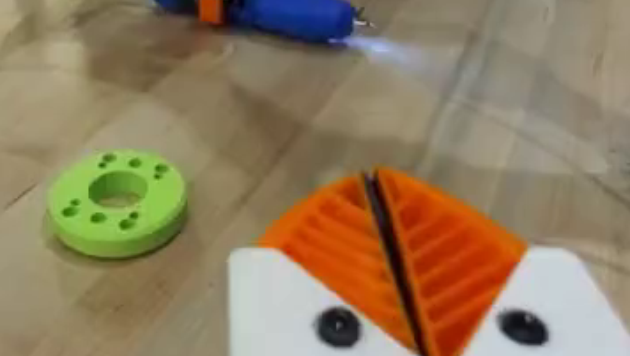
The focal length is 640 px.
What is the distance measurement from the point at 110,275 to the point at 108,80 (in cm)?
22.9

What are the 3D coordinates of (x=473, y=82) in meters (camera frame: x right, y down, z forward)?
(0.139, -0.086, 0.603)

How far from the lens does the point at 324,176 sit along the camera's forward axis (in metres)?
0.47

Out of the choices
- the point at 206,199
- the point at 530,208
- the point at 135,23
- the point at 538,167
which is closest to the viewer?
the point at 206,199

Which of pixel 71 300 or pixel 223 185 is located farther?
pixel 223 185

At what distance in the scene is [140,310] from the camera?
1.166ft

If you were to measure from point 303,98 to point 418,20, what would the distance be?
0.21 meters

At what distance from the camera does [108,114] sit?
50.0 cm

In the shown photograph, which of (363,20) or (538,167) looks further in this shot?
(363,20)

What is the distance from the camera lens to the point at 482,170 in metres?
0.50

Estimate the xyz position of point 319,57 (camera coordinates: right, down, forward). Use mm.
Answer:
(3, -113, 609)

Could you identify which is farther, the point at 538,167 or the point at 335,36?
the point at 335,36

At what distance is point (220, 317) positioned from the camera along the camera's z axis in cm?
35.9

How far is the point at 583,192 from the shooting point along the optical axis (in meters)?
0.49

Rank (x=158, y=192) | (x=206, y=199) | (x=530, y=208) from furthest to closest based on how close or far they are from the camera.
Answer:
(x=530, y=208)
(x=206, y=199)
(x=158, y=192)

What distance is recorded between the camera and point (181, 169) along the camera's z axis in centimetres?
45.7

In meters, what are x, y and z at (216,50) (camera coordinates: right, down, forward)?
(-0.093, -0.121, 0.601)

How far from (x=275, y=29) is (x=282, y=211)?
24.6 centimetres

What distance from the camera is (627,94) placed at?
61.3 centimetres

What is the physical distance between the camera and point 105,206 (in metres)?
0.41

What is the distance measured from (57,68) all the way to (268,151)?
8.59 inches

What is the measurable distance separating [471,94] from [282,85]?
0.17 m

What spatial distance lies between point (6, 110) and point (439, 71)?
0.38 metres
